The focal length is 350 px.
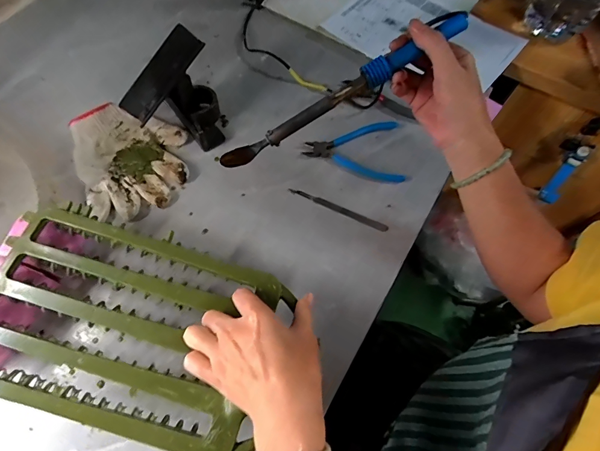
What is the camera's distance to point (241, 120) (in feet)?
1.782

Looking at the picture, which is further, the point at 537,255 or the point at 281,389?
the point at 537,255

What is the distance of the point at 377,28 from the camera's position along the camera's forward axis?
647 mm

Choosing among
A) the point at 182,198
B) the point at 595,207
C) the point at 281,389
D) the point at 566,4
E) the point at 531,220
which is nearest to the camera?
the point at 281,389

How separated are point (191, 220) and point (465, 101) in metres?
0.352

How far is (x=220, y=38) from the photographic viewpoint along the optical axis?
619 millimetres

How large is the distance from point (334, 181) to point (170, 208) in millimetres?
230

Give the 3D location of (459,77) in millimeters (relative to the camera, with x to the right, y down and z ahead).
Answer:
(160, -148, 354)

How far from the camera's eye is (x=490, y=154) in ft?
1.205

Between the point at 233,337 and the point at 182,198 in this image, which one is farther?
the point at 182,198

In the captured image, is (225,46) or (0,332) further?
(225,46)

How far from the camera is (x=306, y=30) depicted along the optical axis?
0.642 meters

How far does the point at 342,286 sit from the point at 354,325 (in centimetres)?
4.9

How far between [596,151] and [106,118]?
2.727ft

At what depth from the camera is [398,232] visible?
18.28 inches

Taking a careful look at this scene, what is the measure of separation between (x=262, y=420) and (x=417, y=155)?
1.354 ft

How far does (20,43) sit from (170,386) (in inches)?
28.35

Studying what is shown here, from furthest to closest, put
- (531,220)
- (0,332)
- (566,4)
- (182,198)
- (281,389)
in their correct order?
(566,4)
(182,198)
(531,220)
(0,332)
(281,389)

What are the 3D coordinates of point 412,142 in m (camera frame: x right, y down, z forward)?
(0.169, -0.124, 0.529)

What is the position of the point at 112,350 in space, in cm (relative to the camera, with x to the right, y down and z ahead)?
(-21.7, 14.4, 40.7)

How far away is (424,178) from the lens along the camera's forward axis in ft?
1.653

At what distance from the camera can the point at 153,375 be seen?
1.093 ft

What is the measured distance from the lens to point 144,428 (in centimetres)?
31.7
